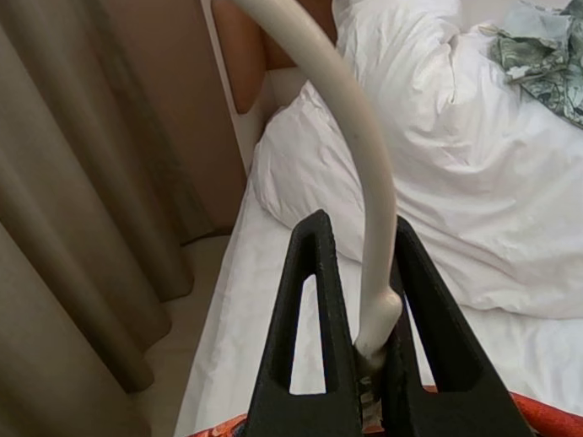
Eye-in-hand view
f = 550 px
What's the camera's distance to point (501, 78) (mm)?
around 943 millimeters
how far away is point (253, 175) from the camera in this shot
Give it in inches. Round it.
around 55 inches
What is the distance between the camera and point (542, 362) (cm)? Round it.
around 89 centimeters
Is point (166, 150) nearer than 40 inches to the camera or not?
no
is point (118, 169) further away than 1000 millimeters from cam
yes
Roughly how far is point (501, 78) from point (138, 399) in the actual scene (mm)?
around 1509 millimeters
